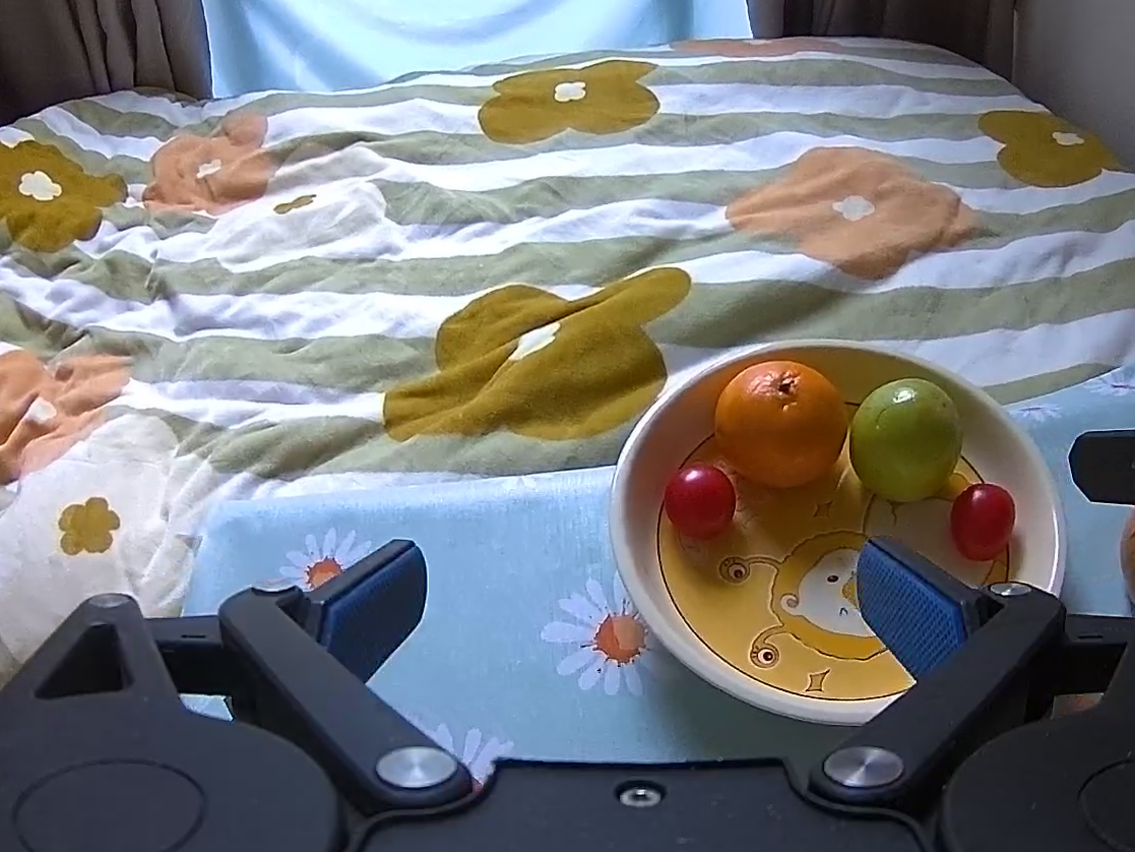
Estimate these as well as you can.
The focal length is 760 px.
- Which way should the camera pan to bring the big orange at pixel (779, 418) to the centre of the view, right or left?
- right
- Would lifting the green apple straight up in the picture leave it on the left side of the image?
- no
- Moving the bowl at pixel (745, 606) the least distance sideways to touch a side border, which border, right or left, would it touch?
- right
